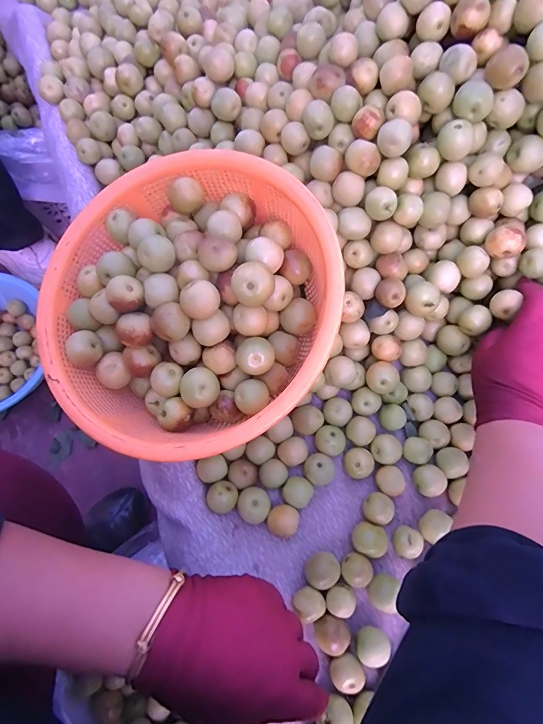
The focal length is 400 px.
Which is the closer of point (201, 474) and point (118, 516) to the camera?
point (201, 474)

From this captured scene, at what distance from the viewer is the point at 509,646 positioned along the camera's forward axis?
193 mm

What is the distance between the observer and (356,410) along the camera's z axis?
1.354 ft

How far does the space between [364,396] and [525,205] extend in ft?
0.781

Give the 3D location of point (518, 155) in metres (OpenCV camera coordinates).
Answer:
(0.231, -0.193, 0.371)

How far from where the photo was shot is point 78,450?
0.740 m

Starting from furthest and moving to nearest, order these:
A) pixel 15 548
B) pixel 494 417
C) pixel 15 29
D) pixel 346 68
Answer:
pixel 15 29 → pixel 346 68 → pixel 494 417 → pixel 15 548

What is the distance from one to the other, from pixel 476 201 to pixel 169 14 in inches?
18.25

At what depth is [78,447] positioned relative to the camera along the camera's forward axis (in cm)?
74.2

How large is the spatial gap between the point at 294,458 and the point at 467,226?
29.3 centimetres

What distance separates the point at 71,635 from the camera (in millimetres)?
223

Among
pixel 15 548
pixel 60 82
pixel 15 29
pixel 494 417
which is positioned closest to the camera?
pixel 15 548

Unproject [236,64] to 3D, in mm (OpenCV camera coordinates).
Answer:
(-40, -335, 446)

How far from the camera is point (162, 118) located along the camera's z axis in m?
0.472

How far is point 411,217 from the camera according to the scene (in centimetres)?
38.2

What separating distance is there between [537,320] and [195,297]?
0.961 ft

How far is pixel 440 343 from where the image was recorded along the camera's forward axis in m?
0.427

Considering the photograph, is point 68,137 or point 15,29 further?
point 15,29

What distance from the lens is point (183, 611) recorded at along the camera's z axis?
24.5 centimetres

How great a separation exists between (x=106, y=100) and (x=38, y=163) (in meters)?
0.210

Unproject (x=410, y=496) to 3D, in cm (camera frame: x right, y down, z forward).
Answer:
(14.1, 13.7, 40.3)

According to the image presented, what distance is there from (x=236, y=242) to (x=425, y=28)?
0.267 m

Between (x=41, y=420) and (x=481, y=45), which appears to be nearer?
(x=481, y=45)
